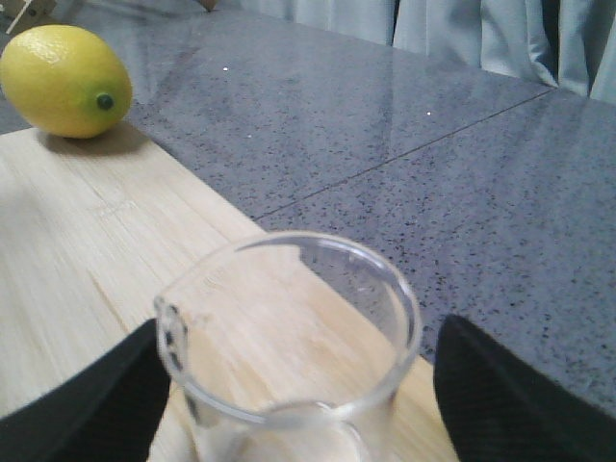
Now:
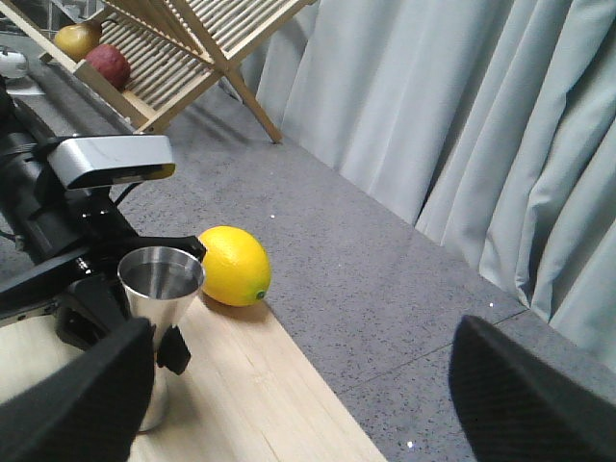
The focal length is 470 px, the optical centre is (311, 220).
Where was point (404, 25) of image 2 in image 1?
out of view
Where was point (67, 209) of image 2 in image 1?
moved
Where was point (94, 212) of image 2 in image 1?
moved
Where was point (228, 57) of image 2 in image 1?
out of view
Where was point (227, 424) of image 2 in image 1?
[29, 273]
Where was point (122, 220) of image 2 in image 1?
moved
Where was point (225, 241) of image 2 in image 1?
[33, 35]
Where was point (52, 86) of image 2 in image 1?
out of view
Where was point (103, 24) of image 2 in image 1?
out of view
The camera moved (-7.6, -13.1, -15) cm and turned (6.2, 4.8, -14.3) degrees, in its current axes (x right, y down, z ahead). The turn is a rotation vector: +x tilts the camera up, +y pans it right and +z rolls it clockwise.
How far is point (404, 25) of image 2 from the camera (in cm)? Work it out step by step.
Match in image 1: out of view, so can't triangulate
Estimated depth ~ 74.1 cm
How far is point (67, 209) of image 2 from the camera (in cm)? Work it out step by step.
Match in image 1: it moved, so can't triangulate
Estimated depth ~ 30.1 cm
